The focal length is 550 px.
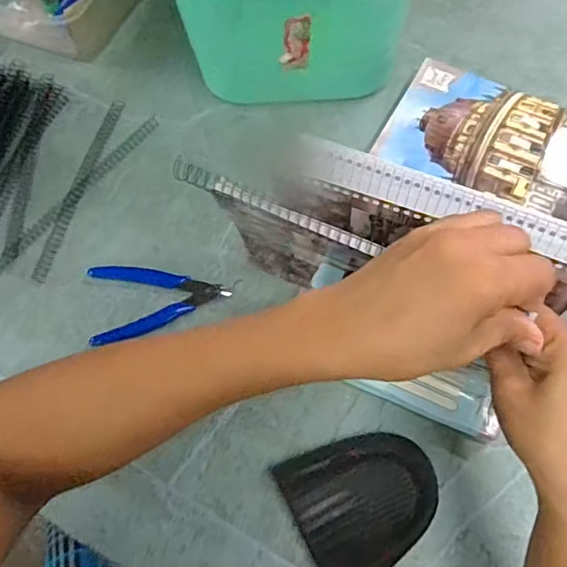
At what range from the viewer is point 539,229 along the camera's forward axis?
0.31 m

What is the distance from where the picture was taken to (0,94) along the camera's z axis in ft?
1.88

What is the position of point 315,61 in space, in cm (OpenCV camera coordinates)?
(3.1, -21.3, 51.5)

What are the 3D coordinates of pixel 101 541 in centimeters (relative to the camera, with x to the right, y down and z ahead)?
(-13.8, 19.6, 42.9)

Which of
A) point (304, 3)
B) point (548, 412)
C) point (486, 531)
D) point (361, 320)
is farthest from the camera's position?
point (304, 3)

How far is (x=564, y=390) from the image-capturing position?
276mm

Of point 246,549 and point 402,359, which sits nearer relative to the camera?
point 402,359

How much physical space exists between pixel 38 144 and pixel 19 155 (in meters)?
0.02

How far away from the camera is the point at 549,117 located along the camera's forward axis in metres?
0.51

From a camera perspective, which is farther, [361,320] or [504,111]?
[504,111]

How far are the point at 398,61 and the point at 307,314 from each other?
43.0cm

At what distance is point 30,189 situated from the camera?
0.55 m

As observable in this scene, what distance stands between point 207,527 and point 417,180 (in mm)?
306

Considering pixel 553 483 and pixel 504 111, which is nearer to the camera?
pixel 553 483

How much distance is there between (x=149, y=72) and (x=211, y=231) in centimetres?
21.0

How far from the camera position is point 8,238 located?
532 mm

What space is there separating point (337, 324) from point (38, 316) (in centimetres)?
34.9

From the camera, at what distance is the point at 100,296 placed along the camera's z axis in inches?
19.69

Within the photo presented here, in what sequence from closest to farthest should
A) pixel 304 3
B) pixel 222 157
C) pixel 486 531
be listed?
pixel 486 531
pixel 304 3
pixel 222 157

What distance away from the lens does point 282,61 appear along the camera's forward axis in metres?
0.51

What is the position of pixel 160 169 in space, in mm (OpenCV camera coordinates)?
(-123, -115, 553)

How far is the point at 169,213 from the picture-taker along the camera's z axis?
53.5 cm

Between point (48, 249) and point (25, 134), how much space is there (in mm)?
138
